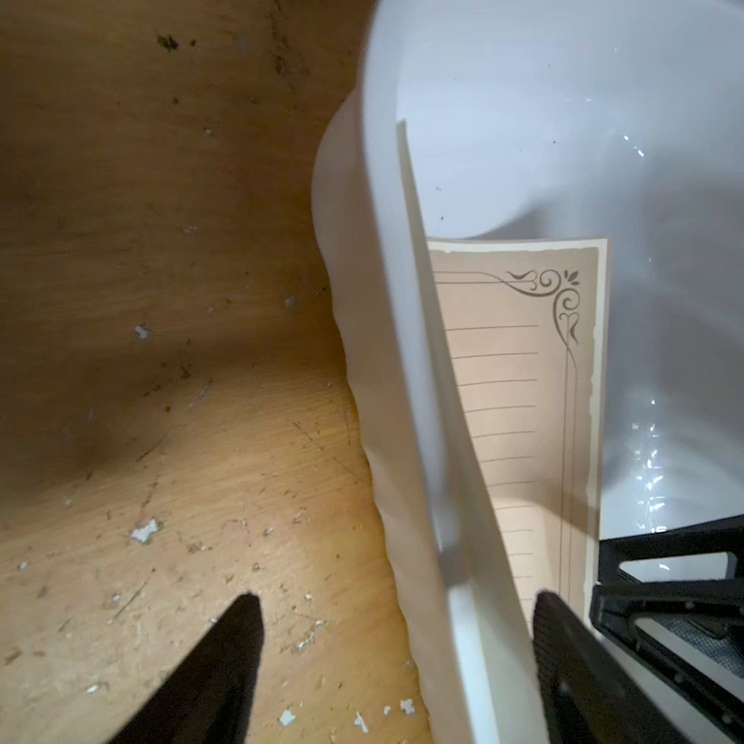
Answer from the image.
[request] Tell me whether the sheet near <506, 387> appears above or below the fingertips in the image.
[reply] above
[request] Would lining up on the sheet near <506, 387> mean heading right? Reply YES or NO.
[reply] YES
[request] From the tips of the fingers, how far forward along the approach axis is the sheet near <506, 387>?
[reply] 11.5 centimeters
